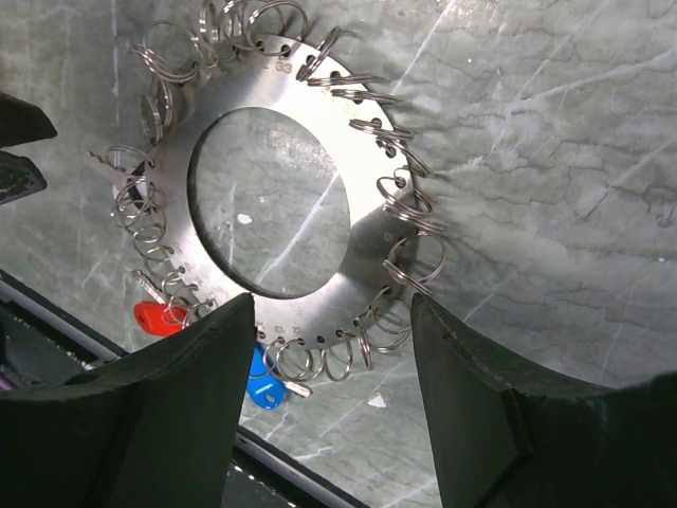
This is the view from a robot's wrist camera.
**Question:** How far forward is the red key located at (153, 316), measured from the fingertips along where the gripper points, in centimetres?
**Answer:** 4.6 centimetres.

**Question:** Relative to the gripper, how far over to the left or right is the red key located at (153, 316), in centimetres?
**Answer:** 11.0 centimetres left.

